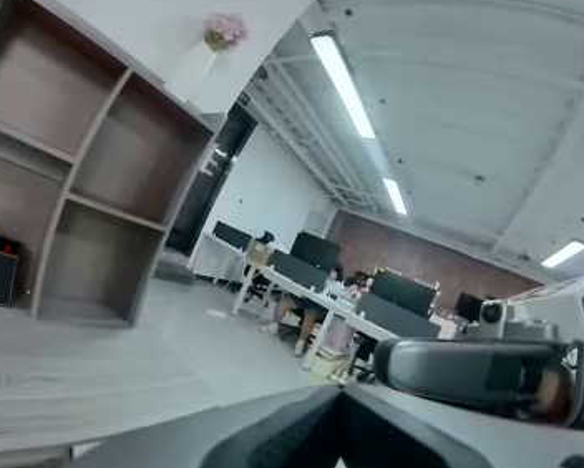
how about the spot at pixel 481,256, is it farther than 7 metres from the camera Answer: No.
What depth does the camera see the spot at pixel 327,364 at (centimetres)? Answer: Around 206.2 centimetres.
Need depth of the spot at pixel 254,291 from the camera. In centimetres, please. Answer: Around 378.8 centimetres.
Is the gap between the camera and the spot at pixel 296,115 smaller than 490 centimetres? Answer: Yes.
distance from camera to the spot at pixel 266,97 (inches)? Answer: Around 126.5 inches.
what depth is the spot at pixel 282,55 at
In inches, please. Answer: Around 86.1 inches.
